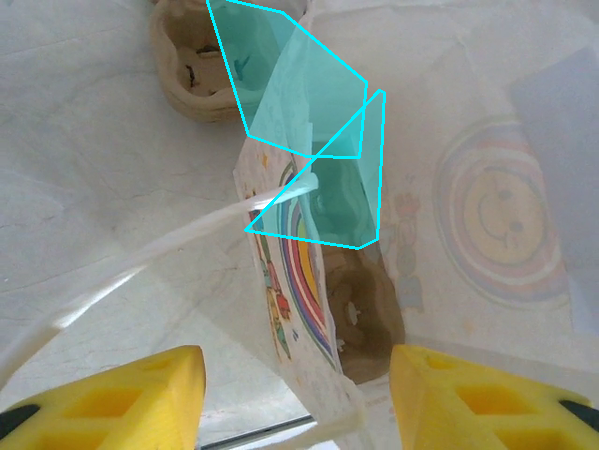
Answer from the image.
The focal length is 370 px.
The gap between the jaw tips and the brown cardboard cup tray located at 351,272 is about 0.256 meters.
